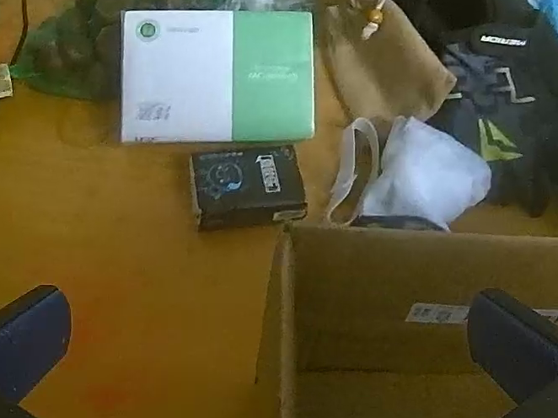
**Question:** Give your best guess for how wide the black box at (244, 186) is. Use a full sentence.
**Answer:** In reality, the black box at (244, 186) is 7.0 centimetres wide.

**Question:** How far away does the black box at (244, 186) sit from the point where this was shot? Use a full sentence.
**Answer:** Along the camera's viewing axis, the black box at (244, 186) is 39.6 centimetres out.

